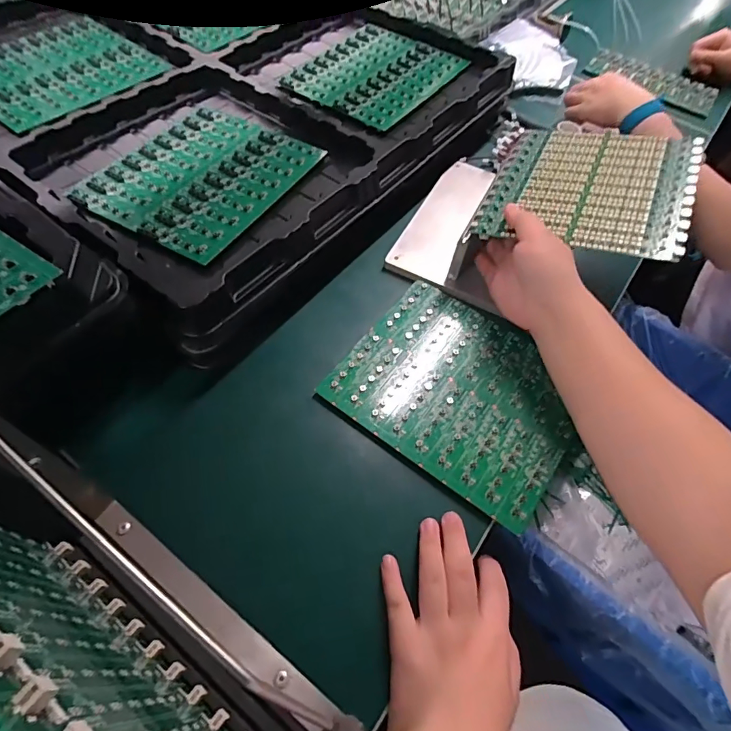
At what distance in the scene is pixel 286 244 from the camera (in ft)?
1.322

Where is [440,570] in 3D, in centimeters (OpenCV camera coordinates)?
(5.1, 14.0, 31.2)

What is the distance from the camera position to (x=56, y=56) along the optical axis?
54.5cm

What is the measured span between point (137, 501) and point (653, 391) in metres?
0.375

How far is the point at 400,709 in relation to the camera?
0.912 ft

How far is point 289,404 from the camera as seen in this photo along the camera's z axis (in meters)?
0.412

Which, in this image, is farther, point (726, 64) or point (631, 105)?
point (726, 64)

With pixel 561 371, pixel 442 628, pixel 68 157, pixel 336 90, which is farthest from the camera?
pixel 336 90

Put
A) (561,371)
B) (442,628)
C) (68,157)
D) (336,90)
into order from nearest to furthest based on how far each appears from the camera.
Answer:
1. (442,628)
2. (561,371)
3. (68,157)
4. (336,90)

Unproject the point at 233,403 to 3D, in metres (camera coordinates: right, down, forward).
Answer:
(-0.115, 0.033, 0.401)

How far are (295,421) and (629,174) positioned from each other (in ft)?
1.281

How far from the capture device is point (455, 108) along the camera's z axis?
1.698 ft

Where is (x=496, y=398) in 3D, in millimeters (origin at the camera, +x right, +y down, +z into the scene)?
(114, 29, 399)

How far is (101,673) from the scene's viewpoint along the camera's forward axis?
0.190 m

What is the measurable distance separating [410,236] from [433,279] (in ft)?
0.204

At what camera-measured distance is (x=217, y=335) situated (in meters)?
0.396

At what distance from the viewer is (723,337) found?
2.255 ft

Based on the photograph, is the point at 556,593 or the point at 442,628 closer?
the point at 442,628

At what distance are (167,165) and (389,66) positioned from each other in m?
0.320

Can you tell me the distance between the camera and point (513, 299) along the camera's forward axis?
399 millimetres

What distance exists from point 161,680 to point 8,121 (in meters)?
0.549

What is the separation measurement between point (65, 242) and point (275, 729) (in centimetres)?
31.8
